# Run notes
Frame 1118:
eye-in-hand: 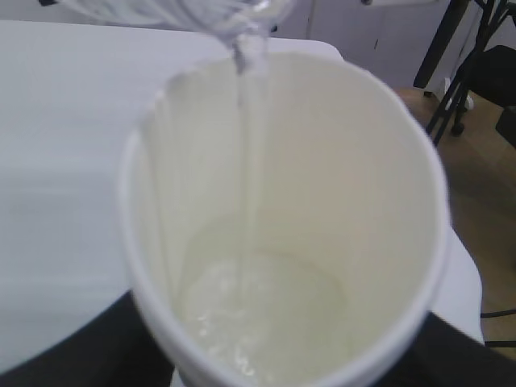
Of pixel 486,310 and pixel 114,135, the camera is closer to pixel 114,135.
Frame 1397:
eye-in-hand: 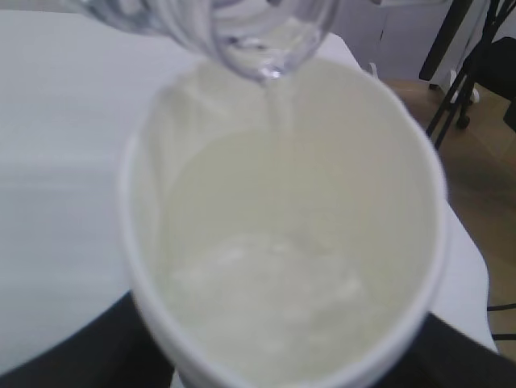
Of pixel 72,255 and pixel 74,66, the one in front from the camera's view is pixel 72,255.
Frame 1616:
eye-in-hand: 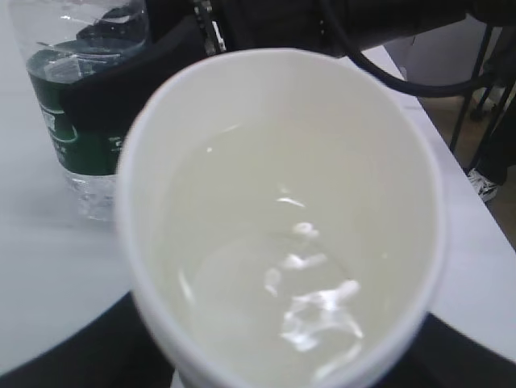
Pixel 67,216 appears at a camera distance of 22.4cm.
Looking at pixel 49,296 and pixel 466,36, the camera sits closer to pixel 49,296.
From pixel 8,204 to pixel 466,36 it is 157.9cm.
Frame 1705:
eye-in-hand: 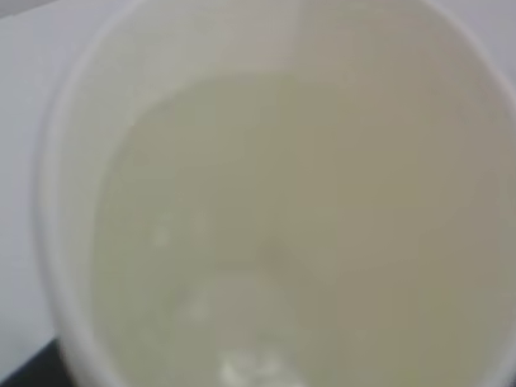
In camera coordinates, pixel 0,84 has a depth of 30.8cm.
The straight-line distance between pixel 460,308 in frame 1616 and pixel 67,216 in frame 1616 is 21.5cm.
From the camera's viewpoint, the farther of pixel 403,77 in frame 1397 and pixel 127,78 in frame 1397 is pixel 403,77 in frame 1397.
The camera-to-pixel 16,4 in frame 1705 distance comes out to 38.7cm.
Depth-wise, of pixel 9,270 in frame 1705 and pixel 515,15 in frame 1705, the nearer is pixel 9,270 in frame 1705.
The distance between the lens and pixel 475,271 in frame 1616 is 22.2cm.
